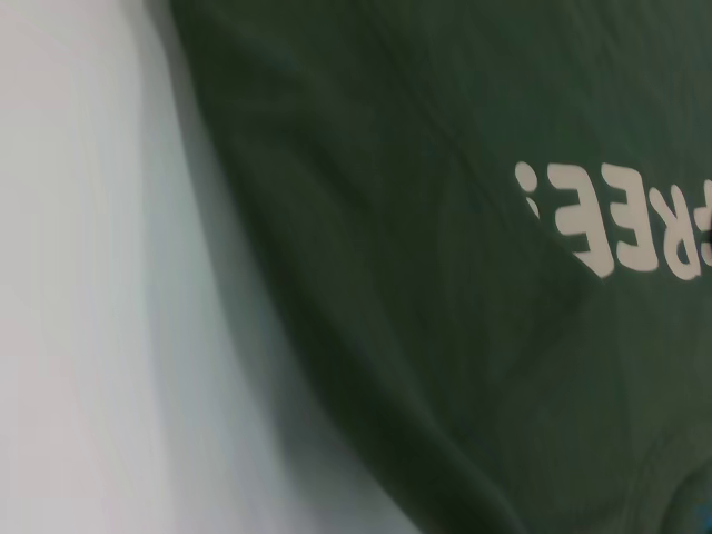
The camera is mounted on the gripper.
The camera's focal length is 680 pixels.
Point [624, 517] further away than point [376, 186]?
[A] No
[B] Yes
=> [B]
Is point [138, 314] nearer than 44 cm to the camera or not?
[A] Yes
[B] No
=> [A]
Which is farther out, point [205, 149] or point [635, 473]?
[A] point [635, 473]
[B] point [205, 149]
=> [A]
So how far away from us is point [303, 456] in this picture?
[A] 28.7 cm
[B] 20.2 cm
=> [B]
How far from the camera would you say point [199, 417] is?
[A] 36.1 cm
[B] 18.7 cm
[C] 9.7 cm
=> [B]
